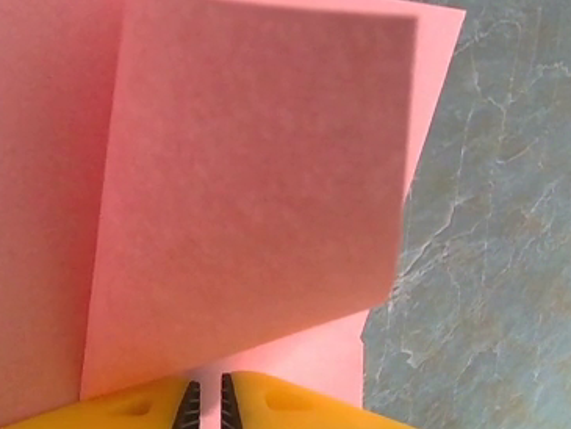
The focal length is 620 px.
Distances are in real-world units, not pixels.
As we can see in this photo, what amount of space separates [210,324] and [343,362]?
1.61 inches

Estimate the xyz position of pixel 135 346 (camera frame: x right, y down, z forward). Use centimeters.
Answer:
(-2.0, 1.8, 8.2)

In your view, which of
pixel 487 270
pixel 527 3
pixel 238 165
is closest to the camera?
pixel 238 165

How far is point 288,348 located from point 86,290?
44 millimetres

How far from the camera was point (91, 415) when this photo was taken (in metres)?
0.074

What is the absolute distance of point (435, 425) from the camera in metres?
0.175

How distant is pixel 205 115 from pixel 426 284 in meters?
0.079

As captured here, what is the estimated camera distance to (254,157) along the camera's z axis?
0.084m

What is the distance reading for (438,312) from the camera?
149mm

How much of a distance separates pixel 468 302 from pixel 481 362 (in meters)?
0.032

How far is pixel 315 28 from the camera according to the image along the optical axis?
8.3 centimetres

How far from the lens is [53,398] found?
0.075m

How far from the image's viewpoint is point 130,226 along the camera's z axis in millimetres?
74

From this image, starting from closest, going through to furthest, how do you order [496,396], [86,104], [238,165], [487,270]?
[86,104]
[238,165]
[487,270]
[496,396]

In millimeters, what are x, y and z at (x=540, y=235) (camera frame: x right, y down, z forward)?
(68, 5, 177)

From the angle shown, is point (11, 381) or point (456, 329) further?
point (456, 329)

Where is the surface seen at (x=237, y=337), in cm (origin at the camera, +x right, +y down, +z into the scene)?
(-0.8, 1.9, 9.6)

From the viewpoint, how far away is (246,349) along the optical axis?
9.9cm

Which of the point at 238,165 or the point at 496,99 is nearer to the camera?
the point at 238,165

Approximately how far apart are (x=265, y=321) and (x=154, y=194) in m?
0.034

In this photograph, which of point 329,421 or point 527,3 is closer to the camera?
point 329,421

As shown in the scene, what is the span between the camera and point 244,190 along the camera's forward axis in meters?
0.086
